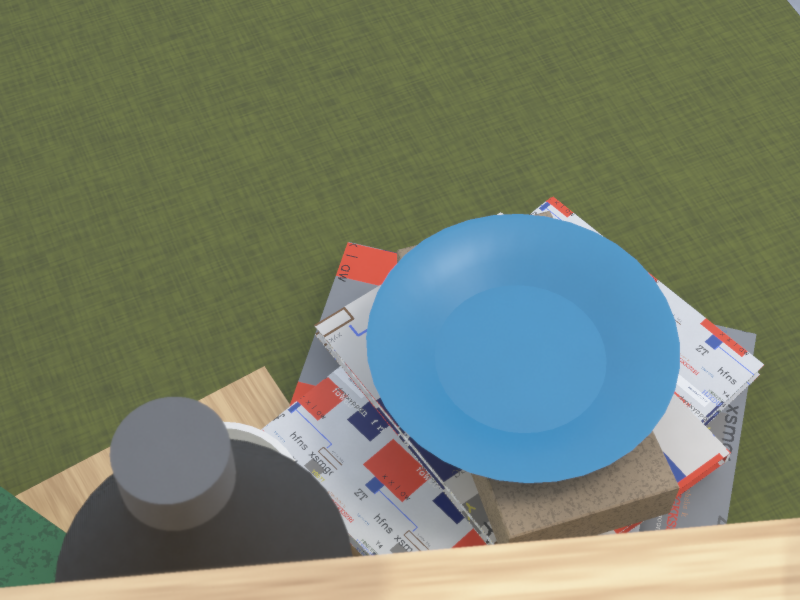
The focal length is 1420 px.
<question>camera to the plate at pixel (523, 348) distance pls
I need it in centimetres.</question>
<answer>65.3</answer>
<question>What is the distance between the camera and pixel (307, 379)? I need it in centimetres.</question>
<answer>70.3</answer>
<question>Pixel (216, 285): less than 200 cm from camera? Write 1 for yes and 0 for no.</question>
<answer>1</answer>
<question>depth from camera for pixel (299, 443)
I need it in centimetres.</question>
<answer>67.2</answer>
